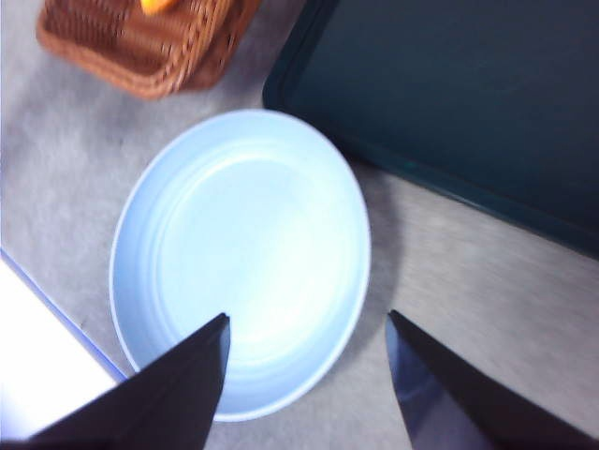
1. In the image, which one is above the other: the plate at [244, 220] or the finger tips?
The plate at [244, 220]
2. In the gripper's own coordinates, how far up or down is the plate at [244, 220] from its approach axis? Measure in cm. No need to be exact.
Down 4 cm
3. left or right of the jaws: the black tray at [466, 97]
Right
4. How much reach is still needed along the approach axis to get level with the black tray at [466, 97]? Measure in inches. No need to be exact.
About 6 in
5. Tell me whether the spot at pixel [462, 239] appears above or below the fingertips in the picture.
Above
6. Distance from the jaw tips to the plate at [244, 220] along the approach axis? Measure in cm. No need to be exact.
About 18 cm
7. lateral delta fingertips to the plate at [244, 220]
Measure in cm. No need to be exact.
Left 5 cm
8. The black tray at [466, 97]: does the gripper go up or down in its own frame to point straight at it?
Up
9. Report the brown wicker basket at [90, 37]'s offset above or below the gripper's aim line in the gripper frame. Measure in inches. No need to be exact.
Up 4 in
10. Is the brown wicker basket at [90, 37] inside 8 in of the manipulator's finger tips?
No
